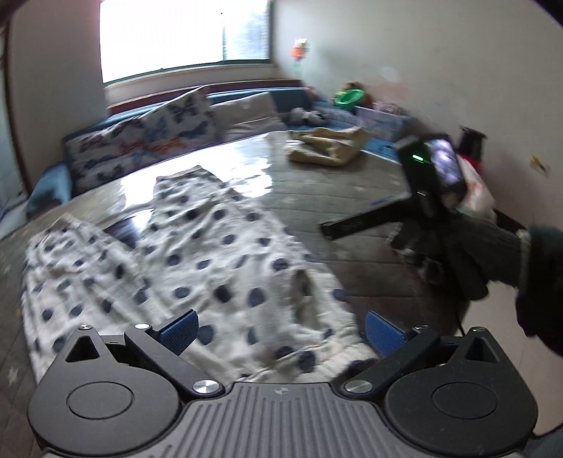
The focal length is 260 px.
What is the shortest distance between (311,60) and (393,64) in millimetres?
1000

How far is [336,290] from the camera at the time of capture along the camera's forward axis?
242 millimetres

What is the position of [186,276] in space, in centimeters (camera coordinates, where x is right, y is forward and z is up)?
(-10.2, 26.8, -3.0)

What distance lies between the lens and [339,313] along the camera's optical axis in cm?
21.7

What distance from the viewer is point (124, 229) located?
1.126 ft

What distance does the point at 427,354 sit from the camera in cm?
7.5

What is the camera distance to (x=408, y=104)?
1702mm

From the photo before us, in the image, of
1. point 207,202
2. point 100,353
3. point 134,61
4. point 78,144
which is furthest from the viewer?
point 134,61

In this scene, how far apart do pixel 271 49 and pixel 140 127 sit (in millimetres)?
2164

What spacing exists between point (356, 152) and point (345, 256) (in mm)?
399

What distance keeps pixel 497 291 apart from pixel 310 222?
144.5cm

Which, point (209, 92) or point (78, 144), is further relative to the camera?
point (209, 92)

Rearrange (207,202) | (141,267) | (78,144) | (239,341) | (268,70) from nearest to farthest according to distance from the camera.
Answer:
1. (239,341)
2. (141,267)
3. (207,202)
4. (78,144)
5. (268,70)

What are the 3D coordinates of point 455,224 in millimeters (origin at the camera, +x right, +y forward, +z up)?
(174, 219, 24)

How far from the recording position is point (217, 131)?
1.86 m

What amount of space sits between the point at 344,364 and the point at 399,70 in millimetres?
2292

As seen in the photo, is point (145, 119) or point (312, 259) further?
point (145, 119)

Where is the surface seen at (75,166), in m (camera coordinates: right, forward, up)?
(-1.327, 1.239, 0.526)

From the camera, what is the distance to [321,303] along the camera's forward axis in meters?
0.23

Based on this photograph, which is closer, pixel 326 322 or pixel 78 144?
pixel 326 322

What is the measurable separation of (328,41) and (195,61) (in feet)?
4.65

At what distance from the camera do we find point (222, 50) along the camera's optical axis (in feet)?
7.51

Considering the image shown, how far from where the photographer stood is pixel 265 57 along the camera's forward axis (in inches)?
103.46
